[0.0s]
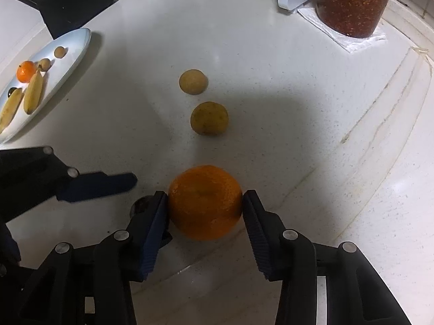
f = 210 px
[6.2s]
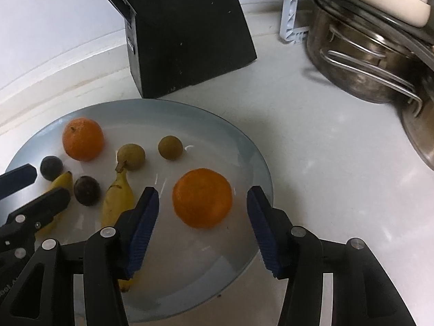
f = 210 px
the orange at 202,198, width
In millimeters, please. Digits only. 45
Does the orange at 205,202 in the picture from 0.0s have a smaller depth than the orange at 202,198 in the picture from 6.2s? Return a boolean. true
